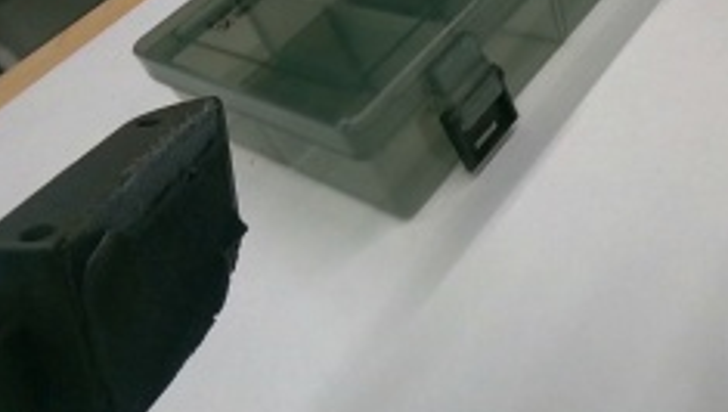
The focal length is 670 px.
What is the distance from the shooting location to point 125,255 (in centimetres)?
7.8

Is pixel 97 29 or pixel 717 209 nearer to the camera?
pixel 717 209

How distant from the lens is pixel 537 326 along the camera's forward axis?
0.576 feet

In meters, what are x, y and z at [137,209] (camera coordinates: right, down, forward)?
(-0.025, 0.000, 0.081)

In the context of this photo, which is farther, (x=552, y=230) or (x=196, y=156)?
(x=552, y=230)

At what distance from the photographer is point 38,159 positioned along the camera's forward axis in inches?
13.56

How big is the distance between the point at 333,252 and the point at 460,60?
75mm

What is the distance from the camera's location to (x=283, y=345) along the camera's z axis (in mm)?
208

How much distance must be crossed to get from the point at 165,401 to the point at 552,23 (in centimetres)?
17.8

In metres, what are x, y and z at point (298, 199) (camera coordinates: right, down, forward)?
(-0.022, -0.003, 0.249)

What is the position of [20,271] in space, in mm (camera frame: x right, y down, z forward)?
(-33, 6, 71)

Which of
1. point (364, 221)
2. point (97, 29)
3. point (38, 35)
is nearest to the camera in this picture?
point (364, 221)

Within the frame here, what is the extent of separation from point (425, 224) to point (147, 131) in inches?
5.31

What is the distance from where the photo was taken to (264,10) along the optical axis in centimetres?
26.7

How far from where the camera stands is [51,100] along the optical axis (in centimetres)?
38.5

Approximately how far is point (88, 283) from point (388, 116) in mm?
130

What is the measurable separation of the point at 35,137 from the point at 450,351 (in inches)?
10.56

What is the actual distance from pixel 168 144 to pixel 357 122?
10.6cm

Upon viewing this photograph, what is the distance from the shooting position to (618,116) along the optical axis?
212mm

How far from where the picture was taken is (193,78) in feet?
0.798

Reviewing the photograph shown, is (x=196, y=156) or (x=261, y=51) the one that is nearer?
(x=196, y=156)

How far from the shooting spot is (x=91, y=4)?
173.1 centimetres

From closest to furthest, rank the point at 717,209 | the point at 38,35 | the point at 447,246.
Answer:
the point at 717,209
the point at 447,246
the point at 38,35
